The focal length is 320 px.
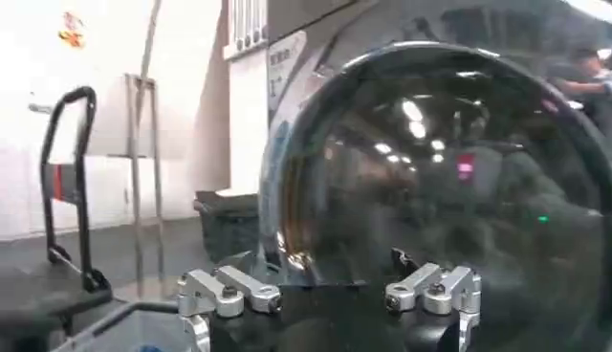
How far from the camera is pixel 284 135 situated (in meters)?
0.525

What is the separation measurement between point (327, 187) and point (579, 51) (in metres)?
0.362

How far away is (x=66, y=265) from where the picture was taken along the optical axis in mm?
1343

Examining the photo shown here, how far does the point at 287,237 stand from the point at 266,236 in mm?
41

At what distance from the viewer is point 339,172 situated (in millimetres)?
530

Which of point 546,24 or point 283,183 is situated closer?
point 546,24

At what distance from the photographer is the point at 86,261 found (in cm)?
103.4

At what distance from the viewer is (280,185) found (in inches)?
21.26

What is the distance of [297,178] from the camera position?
1.806ft

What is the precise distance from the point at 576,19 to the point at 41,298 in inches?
58.70

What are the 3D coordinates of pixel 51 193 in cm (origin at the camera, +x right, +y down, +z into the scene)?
(-102.1, 4.5, 123.5)

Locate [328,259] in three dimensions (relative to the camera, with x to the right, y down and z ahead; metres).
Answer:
(0.032, 0.134, 0.549)

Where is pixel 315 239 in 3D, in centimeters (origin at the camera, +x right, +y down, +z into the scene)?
(0.9, 10.1, 55.9)

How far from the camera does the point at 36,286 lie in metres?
1.147

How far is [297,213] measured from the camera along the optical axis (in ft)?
1.835

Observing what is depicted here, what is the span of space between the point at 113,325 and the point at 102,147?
815mm

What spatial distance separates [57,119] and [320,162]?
52.01 inches

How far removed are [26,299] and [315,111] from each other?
1.225 meters

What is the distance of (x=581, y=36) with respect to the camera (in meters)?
0.272
